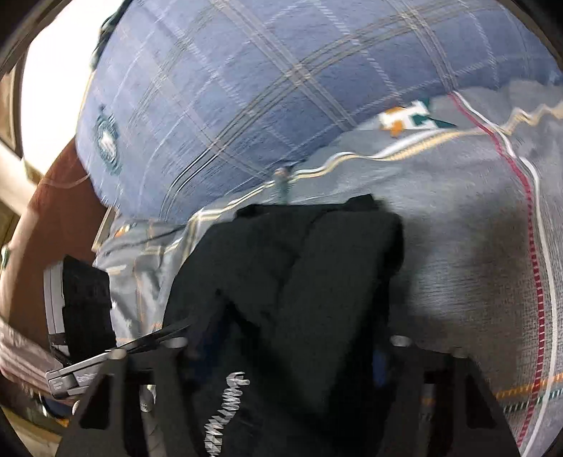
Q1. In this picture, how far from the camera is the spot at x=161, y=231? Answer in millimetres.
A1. 467 millimetres

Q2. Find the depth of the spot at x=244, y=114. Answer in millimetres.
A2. 260 millimetres

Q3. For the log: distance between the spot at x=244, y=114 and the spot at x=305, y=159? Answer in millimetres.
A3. 102 millimetres

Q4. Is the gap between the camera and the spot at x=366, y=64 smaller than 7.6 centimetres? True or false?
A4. false

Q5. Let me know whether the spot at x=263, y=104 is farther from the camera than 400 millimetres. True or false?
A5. false

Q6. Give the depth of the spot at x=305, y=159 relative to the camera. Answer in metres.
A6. 0.279 metres

